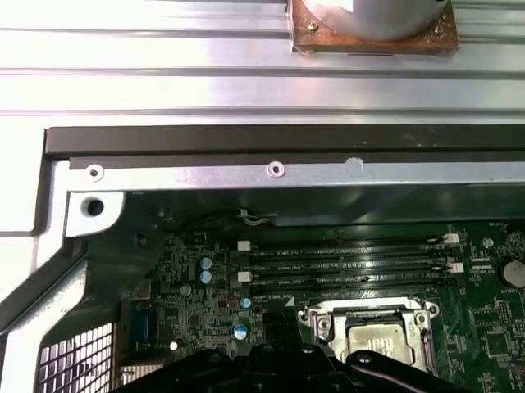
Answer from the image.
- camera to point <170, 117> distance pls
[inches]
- 10.7 inches
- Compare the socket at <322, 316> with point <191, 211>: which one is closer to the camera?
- Point <191, 211>
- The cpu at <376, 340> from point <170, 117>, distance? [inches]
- 9.1 inches
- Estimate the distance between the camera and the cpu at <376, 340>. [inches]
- 8.6 inches
